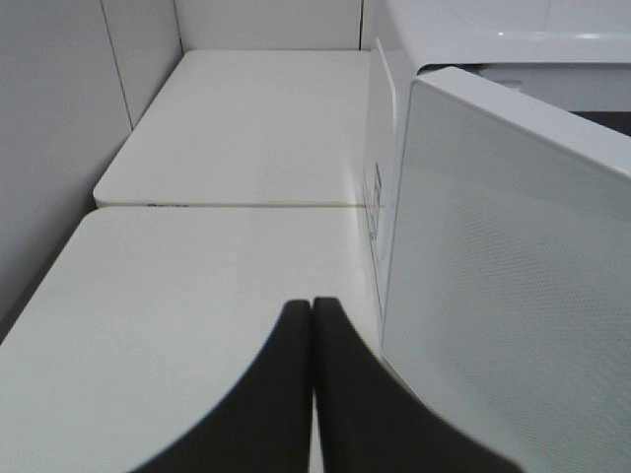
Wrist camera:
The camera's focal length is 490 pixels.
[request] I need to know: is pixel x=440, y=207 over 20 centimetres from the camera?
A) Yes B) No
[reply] A) Yes
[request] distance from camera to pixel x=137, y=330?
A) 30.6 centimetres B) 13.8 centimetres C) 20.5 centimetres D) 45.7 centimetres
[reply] D) 45.7 centimetres
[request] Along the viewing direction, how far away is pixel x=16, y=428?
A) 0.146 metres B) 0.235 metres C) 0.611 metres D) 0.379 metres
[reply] D) 0.379 metres
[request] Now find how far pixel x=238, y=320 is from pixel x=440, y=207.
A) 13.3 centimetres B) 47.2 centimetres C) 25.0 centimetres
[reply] C) 25.0 centimetres
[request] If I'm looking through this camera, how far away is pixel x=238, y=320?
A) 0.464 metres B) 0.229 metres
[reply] A) 0.464 metres
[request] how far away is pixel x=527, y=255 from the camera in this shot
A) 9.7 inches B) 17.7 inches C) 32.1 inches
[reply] A) 9.7 inches
